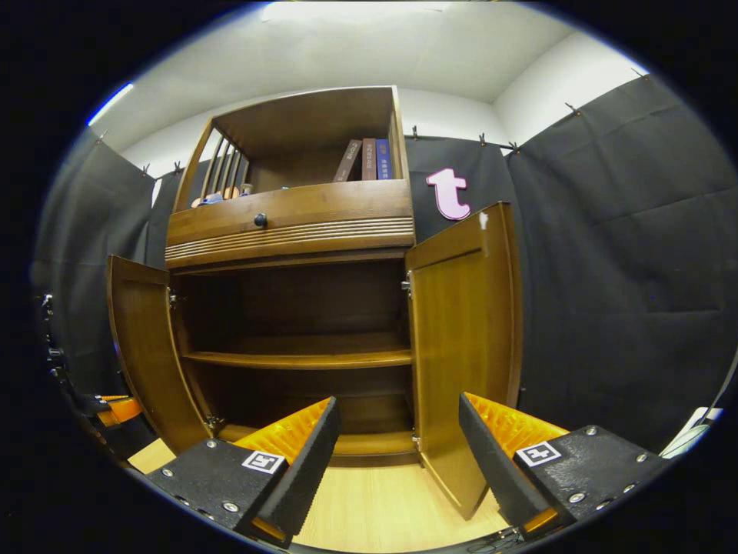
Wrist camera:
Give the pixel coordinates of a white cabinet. I can't tell, because I don't see any white cabinet.
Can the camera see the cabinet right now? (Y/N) Y
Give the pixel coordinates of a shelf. (299, 357)
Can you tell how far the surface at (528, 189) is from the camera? Roughly 100cm.
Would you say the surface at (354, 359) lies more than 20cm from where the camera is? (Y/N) Y
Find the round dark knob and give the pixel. (260, 220)
